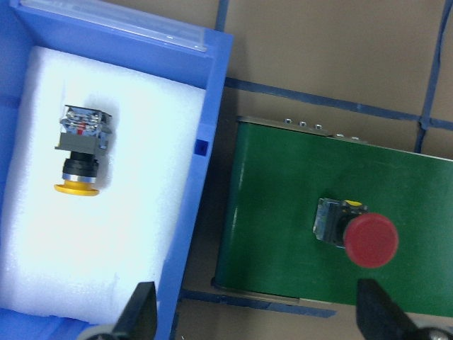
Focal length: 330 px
How should the TCP move, along its own three axes, to reach the red-capped button at pixel 370,234? Use inches. Count left and down and forward as positive.
Answer:
-3.5, -0.1, +3.1
